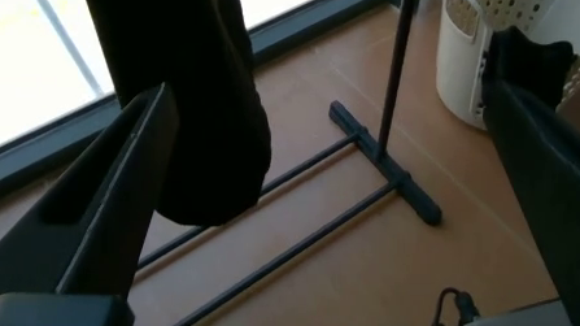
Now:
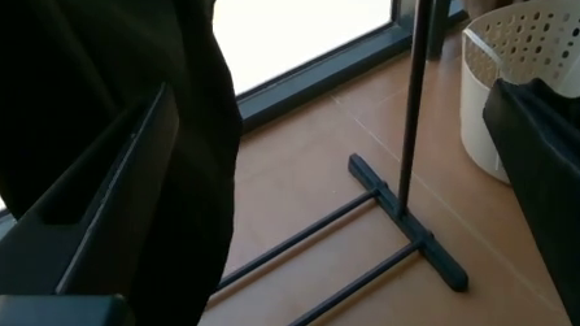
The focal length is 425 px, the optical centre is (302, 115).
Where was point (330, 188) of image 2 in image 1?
[311, 133]
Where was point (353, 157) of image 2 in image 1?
[334, 104]
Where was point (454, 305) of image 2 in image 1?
[428, 238]
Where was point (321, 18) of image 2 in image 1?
out of view
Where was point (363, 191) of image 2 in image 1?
[344, 136]
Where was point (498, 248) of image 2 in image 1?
[469, 186]
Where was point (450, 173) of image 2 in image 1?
[426, 119]
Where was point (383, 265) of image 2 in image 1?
[363, 203]
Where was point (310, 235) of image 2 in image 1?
[294, 177]
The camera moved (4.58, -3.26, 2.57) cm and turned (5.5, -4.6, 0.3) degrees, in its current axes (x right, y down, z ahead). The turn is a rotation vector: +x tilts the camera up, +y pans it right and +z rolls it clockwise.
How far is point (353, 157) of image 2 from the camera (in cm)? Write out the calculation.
Match in image 1: (334, 104)
Lens distortion: small
With the camera's turn undone = (334, 104) rotated by (-5.5, 4.6, -0.3) degrees = (369, 145)
Parallax in x = 369 - 353 = 16 px
Pixels from centre = 369 - 302 = 67 px
Depth = (focal length * move right - pixels from centre * move ahead) / parallax = (425 * 4.58 - 67 * 2.57) / 16 = (1946.5 - 172.19) / 16 = 1774.31 / 16 = 110.9 cm
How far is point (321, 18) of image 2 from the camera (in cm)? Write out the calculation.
Match in image 1: out of view, so can't triangulate
Estimated depth ≈ 131.1 cm
